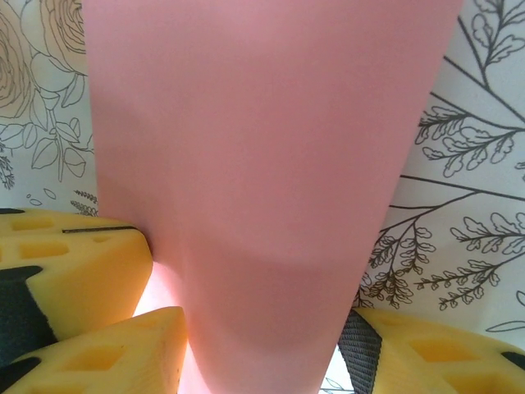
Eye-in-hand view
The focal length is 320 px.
L/R of the paper sheet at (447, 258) w.r.t. gripper	right
the pink paper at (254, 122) up/down offset (gripper frame) (inches; count down as positive)	-2
camera-to-pink paper distance (inches)	3
